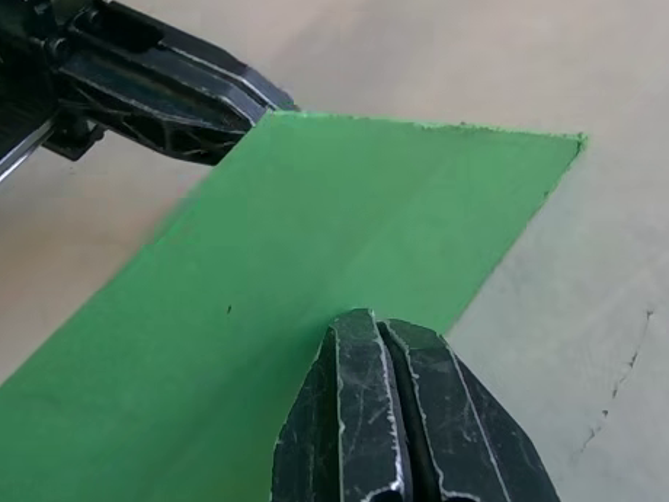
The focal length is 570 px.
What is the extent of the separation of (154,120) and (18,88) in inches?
1.56

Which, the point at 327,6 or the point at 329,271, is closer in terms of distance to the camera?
the point at 329,271

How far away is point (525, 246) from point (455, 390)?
5.7cm

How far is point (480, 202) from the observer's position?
121 millimetres

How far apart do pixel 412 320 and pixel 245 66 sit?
0.224 ft

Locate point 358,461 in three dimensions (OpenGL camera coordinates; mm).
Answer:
(3, -23, -60)

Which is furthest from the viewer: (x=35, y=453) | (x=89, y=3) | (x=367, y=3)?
(x=367, y=3)

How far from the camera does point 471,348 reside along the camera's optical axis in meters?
0.110

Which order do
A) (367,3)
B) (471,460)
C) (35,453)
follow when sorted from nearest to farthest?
(471,460), (35,453), (367,3)

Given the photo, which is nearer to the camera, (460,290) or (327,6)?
(460,290)

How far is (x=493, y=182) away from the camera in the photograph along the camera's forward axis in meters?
0.123

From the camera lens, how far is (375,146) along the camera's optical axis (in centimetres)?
12.3

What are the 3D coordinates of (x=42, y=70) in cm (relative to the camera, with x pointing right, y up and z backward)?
(-6.7, 4.1, -13.1)

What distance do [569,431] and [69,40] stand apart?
132 mm

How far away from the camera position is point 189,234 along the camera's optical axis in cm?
11.2

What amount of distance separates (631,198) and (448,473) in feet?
0.280

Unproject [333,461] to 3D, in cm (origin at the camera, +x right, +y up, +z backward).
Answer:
(0.0, -2.3, -6.1)

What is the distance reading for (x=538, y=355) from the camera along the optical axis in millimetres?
106

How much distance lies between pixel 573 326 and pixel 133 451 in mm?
85

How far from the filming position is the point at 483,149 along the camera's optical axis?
126mm

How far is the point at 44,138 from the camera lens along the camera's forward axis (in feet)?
0.465

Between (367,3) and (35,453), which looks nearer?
(35,453)

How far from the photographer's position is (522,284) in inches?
4.48
